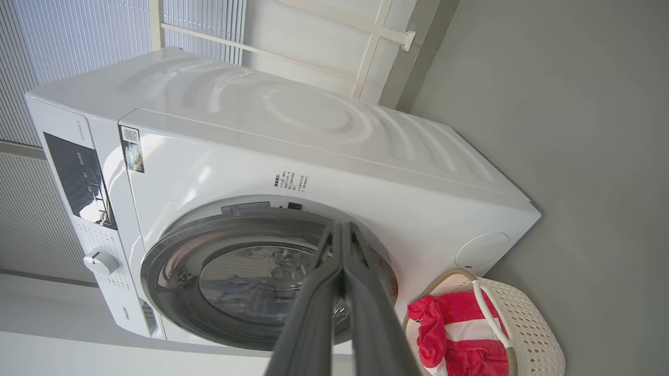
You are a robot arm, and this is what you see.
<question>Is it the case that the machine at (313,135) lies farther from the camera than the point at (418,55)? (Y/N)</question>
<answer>N</answer>
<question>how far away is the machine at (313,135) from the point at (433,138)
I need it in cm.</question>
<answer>35.4 cm</answer>
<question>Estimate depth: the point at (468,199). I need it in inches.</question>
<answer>17.4 in</answer>
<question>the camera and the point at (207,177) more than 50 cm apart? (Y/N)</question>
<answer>N</answer>
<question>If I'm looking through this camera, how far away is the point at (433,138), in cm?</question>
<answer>66.3 cm</answer>
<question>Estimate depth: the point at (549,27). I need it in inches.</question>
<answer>21.3 in</answer>
